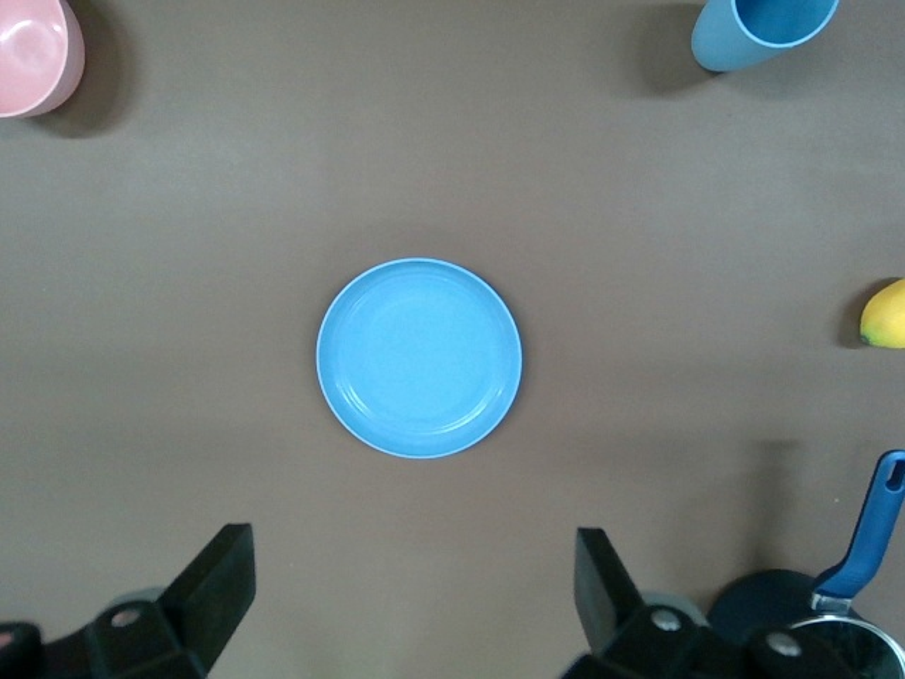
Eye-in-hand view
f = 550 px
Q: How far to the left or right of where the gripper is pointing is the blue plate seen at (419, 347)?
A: 2.2 centimeters to the left
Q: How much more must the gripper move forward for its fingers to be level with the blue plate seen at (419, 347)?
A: 38.1 centimeters
